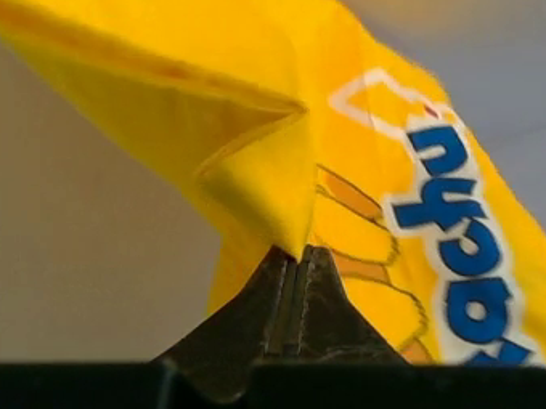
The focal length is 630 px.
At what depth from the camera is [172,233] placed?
510 millimetres

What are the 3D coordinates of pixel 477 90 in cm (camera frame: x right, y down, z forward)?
(26.4, -14.7, 79.1)

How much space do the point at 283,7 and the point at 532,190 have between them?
0.546 metres

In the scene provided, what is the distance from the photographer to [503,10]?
60.9cm

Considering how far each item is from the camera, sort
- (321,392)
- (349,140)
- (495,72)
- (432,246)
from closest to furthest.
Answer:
(321,392) < (432,246) < (349,140) < (495,72)

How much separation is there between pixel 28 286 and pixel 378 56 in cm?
32.4

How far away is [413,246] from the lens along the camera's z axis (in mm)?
435

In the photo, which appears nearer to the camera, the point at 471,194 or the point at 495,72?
the point at 471,194

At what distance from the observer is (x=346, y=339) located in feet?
0.290

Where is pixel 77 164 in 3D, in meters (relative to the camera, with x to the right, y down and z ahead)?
(-0.138, -0.029, 0.460)

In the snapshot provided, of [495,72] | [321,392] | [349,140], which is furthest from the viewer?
[495,72]

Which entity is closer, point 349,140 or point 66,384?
point 66,384

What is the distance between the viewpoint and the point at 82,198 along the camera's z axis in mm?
457

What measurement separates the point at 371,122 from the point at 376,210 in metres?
0.080

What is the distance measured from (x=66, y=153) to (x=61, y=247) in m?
0.067

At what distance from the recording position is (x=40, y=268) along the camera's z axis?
42.6 cm

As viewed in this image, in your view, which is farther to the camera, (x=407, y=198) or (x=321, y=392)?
(x=407, y=198)

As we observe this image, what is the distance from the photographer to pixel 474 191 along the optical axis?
464 millimetres

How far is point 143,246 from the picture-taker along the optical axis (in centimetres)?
48.8

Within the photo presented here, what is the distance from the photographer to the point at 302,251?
0.139 metres

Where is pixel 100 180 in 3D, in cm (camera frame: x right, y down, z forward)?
(-12.5, -1.8, 47.2)

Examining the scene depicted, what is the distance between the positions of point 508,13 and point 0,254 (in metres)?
0.509
